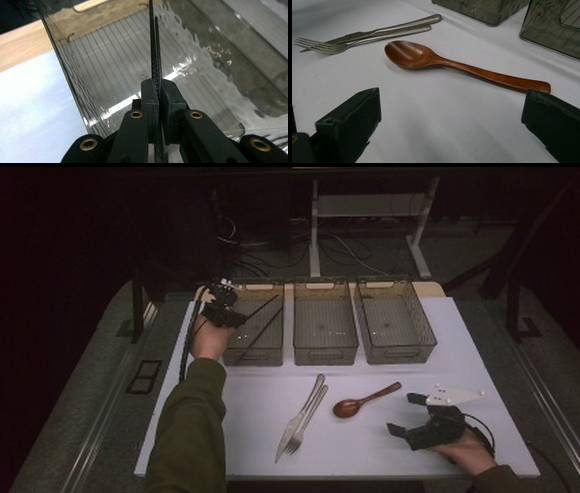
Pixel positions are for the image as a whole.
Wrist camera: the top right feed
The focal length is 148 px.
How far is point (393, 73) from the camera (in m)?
0.176
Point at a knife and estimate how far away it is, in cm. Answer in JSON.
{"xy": [400, 26], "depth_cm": 23.4}
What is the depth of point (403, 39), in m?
0.219
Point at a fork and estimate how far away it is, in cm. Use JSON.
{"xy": [343, 46], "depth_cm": 22.5}
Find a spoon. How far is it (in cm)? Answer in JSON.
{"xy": [455, 64], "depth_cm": 15.9}
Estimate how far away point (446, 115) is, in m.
0.133
